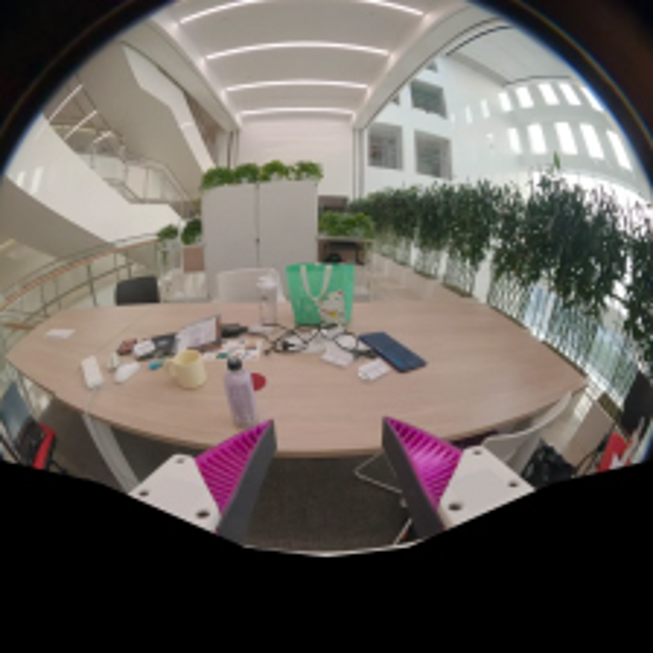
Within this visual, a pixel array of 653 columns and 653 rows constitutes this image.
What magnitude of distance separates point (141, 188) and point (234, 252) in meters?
3.835

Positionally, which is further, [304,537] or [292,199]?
[292,199]

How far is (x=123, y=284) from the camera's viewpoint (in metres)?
1.564

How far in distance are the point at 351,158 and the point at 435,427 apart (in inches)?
321.81

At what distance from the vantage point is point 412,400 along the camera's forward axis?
654mm

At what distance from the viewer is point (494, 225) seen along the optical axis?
7.559 ft

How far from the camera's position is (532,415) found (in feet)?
1.801

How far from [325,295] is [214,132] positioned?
839.3 centimetres

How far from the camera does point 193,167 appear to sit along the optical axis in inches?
184.62

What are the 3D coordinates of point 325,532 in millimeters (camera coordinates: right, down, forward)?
(-18, 1197, 1100)

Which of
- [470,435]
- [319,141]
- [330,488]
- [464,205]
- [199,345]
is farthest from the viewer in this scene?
[319,141]

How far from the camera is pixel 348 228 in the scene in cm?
327.3

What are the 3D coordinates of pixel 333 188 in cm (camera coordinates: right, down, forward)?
(17.2, -418.7, 699.4)

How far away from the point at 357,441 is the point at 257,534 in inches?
47.22

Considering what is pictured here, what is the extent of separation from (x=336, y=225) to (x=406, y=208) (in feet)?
5.753

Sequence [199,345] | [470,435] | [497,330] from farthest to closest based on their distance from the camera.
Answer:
1. [497,330]
2. [199,345]
3. [470,435]

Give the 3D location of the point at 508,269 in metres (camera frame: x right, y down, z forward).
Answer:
(1.959, -0.601, 2.197)

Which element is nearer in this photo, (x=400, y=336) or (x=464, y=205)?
(x=400, y=336)

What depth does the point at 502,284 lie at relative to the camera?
2327mm

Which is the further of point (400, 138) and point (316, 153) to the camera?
point (316, 153)

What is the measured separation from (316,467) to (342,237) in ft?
9.131

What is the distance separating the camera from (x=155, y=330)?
1.010 meters

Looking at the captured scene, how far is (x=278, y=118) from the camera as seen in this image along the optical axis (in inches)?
232.92
